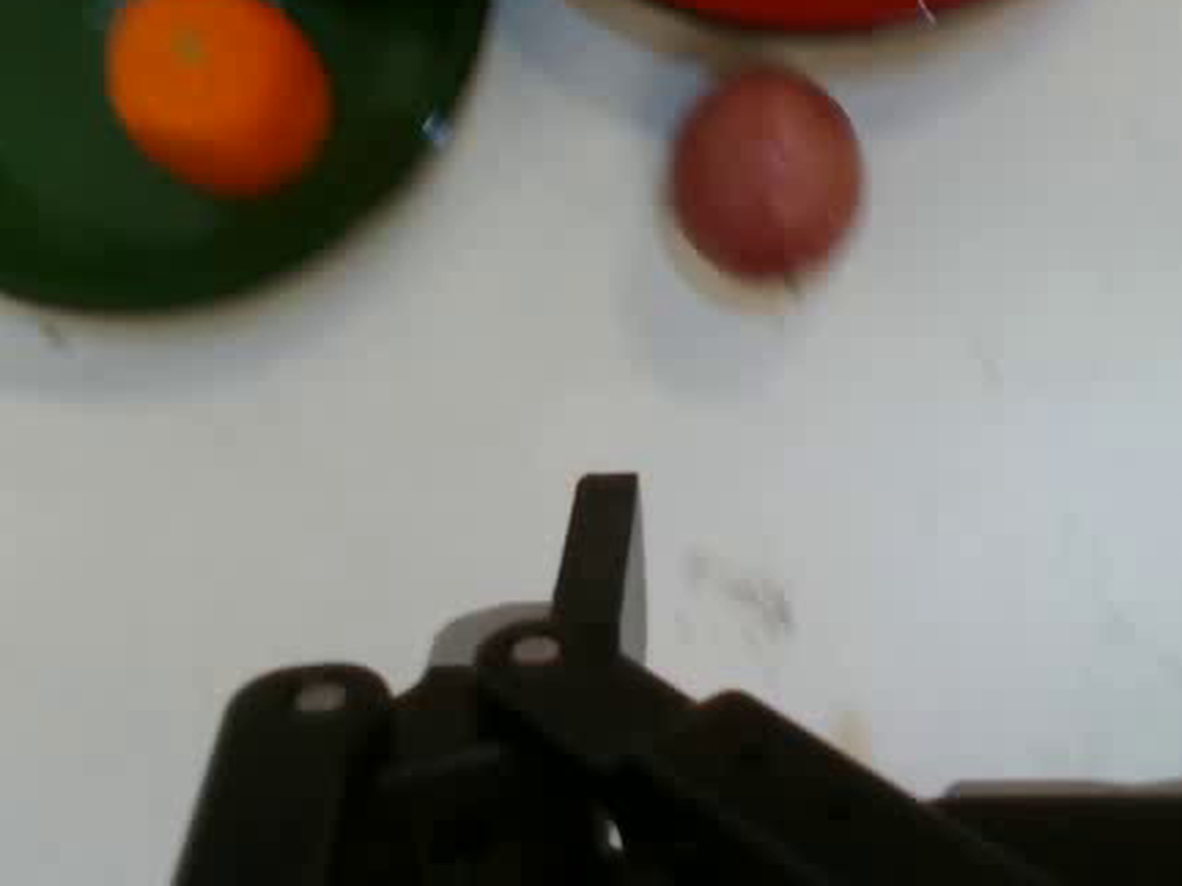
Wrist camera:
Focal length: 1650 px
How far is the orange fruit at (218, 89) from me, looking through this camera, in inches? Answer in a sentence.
The distance between the lens and the orange fruit at (218, 89) is 19.6 in.
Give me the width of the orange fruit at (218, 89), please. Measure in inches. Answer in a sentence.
The real-world width of the orange fruit at (218, 89) is close to 2.8 in.
